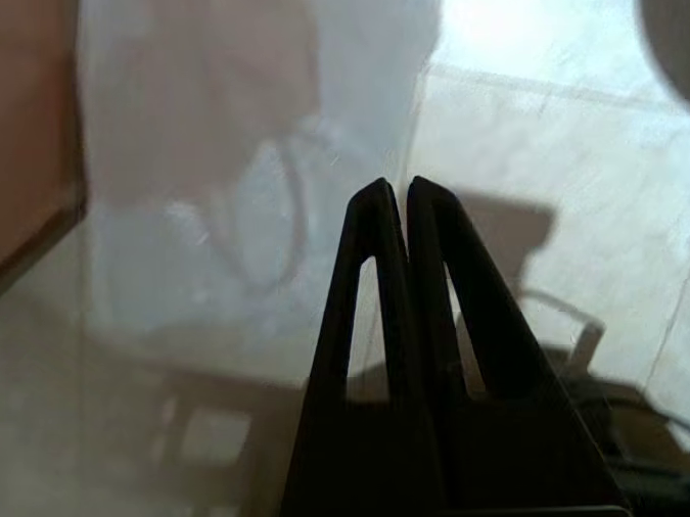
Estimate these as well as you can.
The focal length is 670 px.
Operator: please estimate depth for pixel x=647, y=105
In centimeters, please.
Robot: 62.0cm
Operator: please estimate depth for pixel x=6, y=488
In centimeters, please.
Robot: 80.4cm
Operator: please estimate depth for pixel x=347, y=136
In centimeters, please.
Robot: 63.4cm
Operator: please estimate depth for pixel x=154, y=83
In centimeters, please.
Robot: 59.8cm
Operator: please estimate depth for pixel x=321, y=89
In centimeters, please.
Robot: 61.2cm
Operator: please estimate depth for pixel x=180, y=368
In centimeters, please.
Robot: 73.8cm
